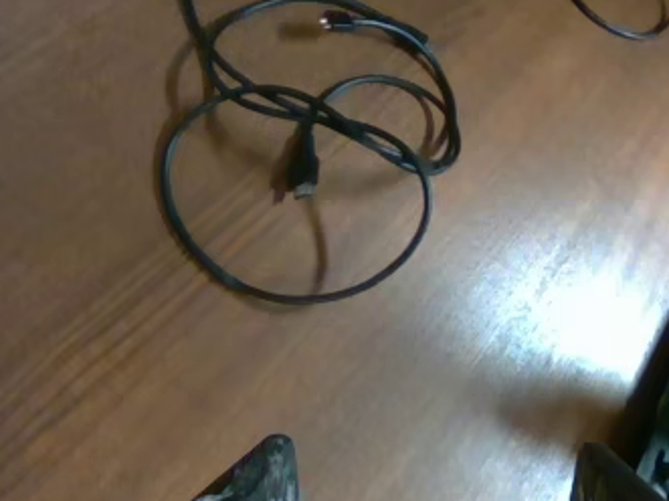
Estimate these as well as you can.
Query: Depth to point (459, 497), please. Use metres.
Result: around 0.442 m
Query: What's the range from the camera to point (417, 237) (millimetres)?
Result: around 488 mm
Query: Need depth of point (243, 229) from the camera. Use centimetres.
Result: around 45.4 cm
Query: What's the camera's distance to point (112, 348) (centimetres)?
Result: around 41.0 cm
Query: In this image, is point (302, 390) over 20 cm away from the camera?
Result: yes
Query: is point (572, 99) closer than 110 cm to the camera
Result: yes
